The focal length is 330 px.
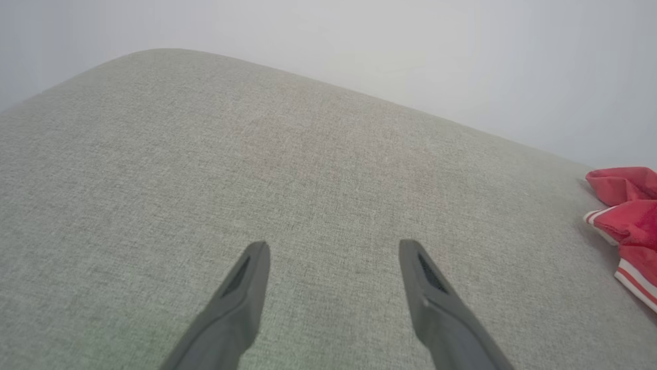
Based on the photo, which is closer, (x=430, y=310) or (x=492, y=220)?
(x=430, y=310)

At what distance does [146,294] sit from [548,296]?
238 millimetres

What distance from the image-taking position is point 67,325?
5.50 inches

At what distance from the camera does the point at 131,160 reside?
23.1 cm

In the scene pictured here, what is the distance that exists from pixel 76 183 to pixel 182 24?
494 mm

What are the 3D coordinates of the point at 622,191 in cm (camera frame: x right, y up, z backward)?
(28.4, -0.5, -29.7)

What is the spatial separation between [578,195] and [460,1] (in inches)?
13.98

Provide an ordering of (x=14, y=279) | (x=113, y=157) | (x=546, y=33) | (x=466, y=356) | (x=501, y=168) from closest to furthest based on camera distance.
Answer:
1. (x=466, y=356)
2. (x=14, y=279)
3. (x=113, y=157)
4. (x=501, y=168)
5. (x=546, y=33)

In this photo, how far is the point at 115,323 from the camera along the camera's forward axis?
14.4 cm

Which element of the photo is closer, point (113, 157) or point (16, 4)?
point (113, 157)

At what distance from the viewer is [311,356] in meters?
0.15

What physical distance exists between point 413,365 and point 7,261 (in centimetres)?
21.1

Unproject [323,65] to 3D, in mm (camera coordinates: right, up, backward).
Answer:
(-10, 210, -599)

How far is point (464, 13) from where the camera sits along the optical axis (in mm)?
518

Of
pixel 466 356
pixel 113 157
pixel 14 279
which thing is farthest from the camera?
pixel 113 157

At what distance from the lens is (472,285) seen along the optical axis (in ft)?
0.64

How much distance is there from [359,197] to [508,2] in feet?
1.51

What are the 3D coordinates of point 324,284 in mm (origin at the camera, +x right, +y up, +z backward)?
(-2, -55, -177)

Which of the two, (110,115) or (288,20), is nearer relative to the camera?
(110,115)

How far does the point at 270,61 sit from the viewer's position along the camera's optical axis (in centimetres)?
60.8

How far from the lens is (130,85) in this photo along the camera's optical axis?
32.8 cm

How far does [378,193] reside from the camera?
24.6 centimetres

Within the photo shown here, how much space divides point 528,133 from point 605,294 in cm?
46.3
